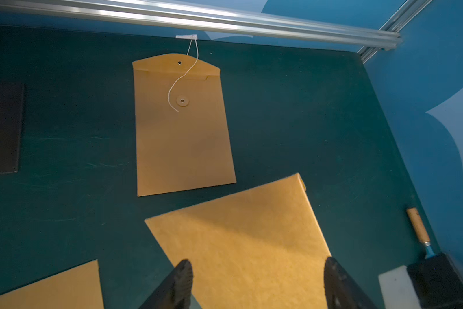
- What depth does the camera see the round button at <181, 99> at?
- 39.3 centimeters
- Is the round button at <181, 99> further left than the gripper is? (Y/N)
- Y
